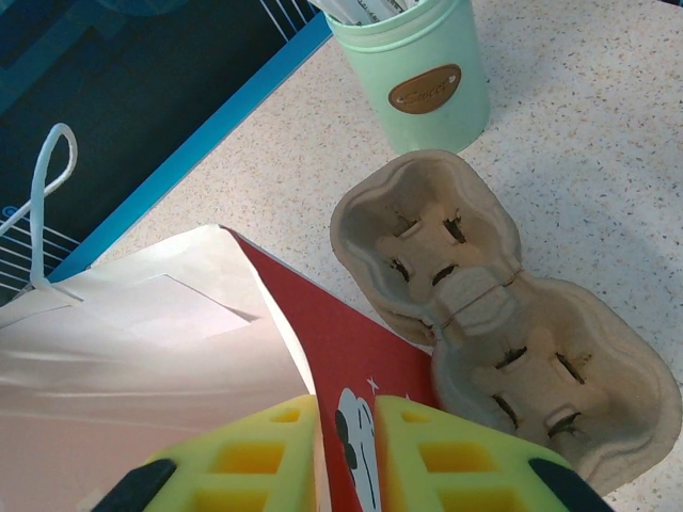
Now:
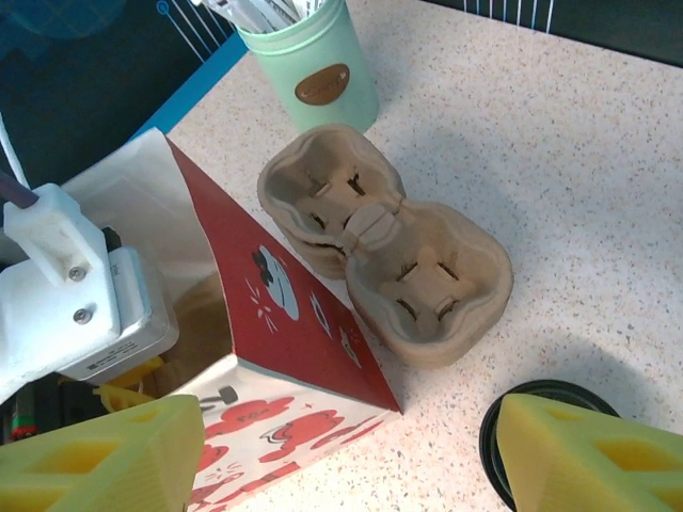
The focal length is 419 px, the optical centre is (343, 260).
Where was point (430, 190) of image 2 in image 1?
[548, 234]
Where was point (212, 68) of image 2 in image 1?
[296, 49]
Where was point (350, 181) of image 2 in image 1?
[447, 222]
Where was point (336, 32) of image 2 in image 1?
[450, 26]
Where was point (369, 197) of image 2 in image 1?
[471, 248]
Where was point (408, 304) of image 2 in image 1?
[507, 404]
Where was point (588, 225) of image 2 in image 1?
out of view
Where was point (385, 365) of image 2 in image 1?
hidden
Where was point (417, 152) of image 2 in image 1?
[535, 179]
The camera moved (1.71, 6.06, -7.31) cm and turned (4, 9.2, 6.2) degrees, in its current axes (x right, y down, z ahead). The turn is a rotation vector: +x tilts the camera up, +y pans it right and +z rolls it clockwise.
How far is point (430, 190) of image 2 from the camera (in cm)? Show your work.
Same point in image 1: (548, 234)
Lens distortion: small
Corrected for the turn = (548, 234) rotated by (-4, -9.2, -6.2) degrees = (467, 247)
Shift in y = 247 - 190 = 57 px
Pixels from centre = 247 - 260 = -13 px
Depth = (focal length × move down - pixels from centre × move ahead) / shift = (419 × 6.06 - (-13) × (-7.31)) / 57 = (2539.14 - 95.03) / 57 = 2444.11 / 57 = 42.9 cm
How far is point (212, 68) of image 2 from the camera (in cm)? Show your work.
Same point in image 1: (296, 49)
Lens distortion: small
Corrected for the turn = (296, 49) rotated by (-4, -9.2, -6.2) degrees = (207, 88)
Shift in y = 88 - 68 = 20 px
Pixels from centre = 88 - 260 = -172 px
Depth = (focal length × move down - pixels from centre × move ahead) / shift = (419 × 6.06 - (-172) × (-7.31)) / 20 = (2539.14 - 1257.32) / 20 = 1281.82 / 20 = 64.1 cm
